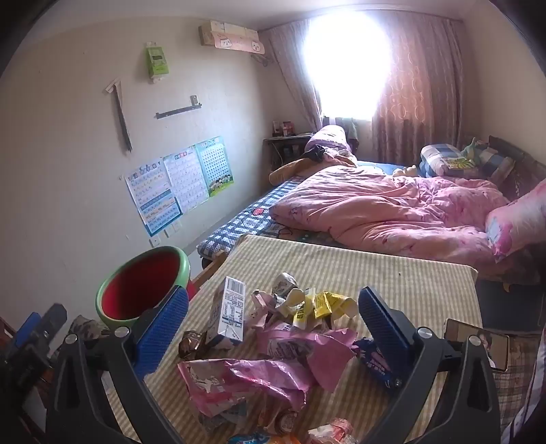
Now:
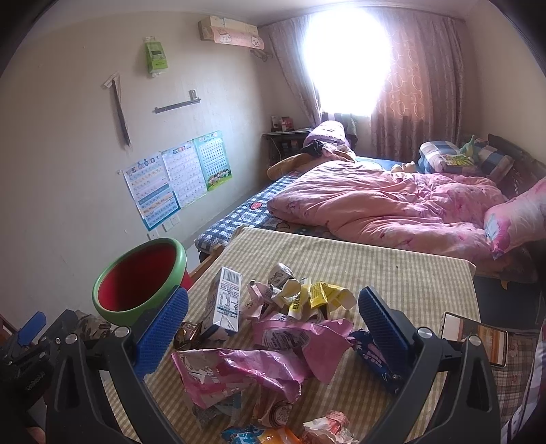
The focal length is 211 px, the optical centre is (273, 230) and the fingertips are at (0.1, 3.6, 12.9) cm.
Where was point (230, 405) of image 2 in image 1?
[235, 414]
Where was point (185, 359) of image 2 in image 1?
[191, 369]
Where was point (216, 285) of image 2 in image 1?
[220, 295]
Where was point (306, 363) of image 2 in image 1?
[311, 372]
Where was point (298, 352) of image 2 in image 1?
[303, 362]
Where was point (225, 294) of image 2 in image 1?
[229, 304]
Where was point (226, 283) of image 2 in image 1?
[230, 293]
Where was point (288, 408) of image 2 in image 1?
[293, 416]
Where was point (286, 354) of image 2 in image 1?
[291, 363]
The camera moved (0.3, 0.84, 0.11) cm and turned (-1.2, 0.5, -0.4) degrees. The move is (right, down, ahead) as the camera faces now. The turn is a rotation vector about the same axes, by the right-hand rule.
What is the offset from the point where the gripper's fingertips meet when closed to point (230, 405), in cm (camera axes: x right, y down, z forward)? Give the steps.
Match in image 1: (235, 414)
Lens distortion: too large to triangulate
Depth: about 16.9 cm
Right of the camera: about -4.8 cm
Down from the camera: about 19.4 cm
From the fingertips = (right, down, depth) - fingertips = (-4.8, 19.4, 16.9) - (0.1, 3.6, 12.9) = (-4.9, 15.8, 4.0) cm
If I closed now, would that point be between the fingertips? no
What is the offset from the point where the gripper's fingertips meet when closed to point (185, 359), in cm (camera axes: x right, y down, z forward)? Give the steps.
Match in image 1: (191, 369)
Lens distortion: too large to triangulate
Depth: about 18.7 cm
Right of the camera: about -9.8 cm
Down from the camera: about 14.4 cm
From the fingertips = (right, down, depth) - fingertips = (-9.8, 14.4, 18.7) - (0.1, 3.6, 12.9) = (-9.9, 10.8, 5.8) cm
If I closed now, would that point be between the fingertips? no
